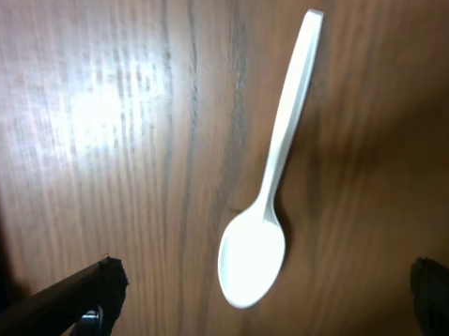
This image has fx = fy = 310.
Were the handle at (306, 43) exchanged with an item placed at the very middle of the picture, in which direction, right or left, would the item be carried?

Right

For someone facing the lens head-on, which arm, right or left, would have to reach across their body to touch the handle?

Right

